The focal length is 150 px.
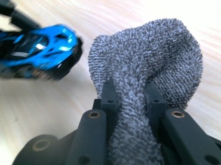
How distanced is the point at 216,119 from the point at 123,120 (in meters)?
0.14

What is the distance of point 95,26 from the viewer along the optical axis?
285 millimetres

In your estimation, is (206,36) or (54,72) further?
(206,36)

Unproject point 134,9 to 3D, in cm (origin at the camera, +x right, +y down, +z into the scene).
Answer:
(4.6, -14.3, 28.9)

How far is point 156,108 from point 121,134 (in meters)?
0.02

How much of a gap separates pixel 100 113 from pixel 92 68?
66 mm

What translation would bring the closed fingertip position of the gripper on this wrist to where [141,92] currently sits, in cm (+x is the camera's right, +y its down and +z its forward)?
(0.7, 0.0, -2.4)

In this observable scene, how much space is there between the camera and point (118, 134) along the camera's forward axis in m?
0.07

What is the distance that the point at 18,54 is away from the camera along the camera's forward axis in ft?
0.53

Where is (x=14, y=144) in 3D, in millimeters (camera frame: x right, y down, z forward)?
(-124, 81, 196)

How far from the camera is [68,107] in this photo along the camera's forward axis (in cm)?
20.8

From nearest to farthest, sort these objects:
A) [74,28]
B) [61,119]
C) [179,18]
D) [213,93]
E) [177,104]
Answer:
[177,104]
[213,93]
[61,119]
[179,18]
[74,28]

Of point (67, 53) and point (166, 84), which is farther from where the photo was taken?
point (67, 53)

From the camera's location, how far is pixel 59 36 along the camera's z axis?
0.17 m

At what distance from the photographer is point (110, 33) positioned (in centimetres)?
26.7

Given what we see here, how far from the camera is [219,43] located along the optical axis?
0.691 ft

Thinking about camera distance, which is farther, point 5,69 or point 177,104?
point 5,69

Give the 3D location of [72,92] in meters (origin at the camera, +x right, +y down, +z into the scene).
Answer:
(-0.056, 0.015, 0.220)

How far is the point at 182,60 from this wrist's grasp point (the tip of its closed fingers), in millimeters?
53

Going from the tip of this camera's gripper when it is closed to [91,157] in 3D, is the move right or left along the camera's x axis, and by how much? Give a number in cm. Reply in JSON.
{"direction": "left", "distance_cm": 1.7}

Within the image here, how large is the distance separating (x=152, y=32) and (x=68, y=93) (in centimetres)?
15.0

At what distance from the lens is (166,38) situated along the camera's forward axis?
109 mm

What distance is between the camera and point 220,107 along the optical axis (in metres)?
0.17

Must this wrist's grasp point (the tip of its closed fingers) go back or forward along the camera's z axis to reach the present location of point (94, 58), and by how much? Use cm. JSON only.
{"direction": "forward", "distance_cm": 2.2}

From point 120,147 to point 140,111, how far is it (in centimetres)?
2.2

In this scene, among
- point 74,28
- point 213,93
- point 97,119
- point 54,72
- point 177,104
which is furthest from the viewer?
point 74,28

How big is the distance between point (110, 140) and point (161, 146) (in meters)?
0.02
